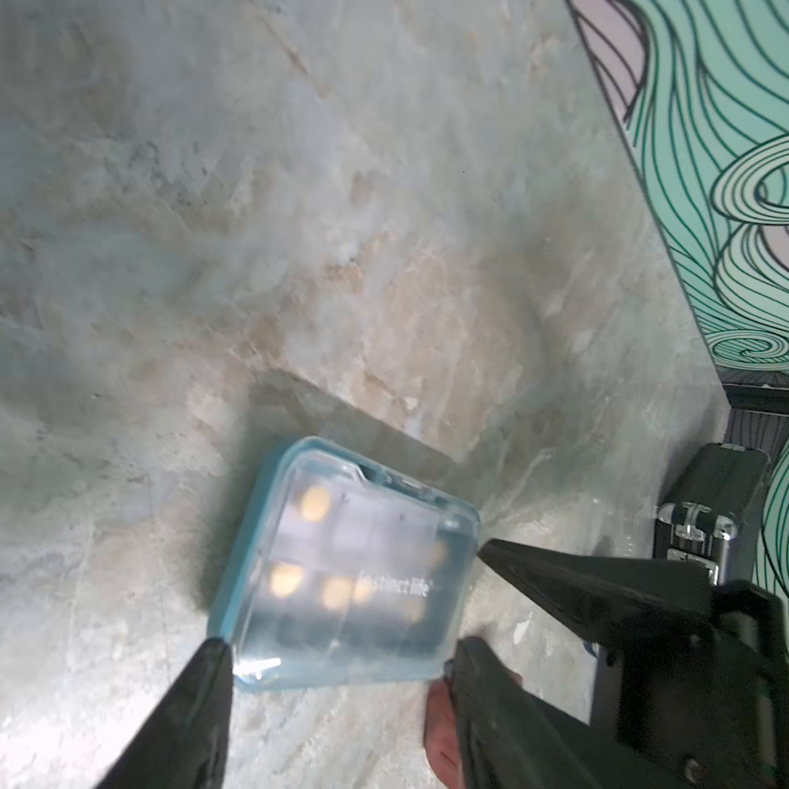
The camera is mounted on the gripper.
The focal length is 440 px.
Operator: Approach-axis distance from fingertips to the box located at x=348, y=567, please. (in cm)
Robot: 5.6 centimeters
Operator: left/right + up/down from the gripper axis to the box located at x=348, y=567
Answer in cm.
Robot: right by 0.2 centimeters, down by 3.6 centimeters
